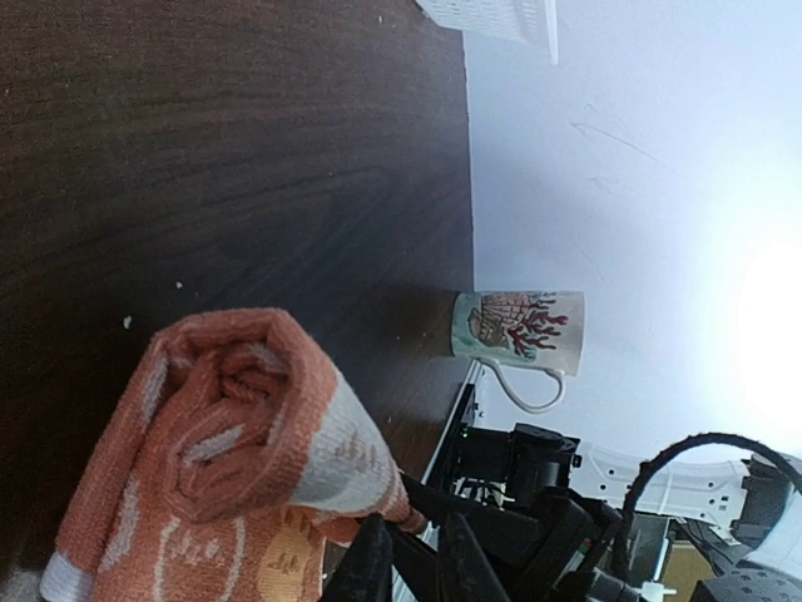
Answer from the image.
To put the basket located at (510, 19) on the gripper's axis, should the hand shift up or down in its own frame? Up.
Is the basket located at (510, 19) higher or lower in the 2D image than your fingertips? Higher.
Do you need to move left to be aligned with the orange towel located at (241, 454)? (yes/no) Yes.
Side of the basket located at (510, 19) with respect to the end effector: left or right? Right.
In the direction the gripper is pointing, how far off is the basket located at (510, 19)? 24 centimetres.
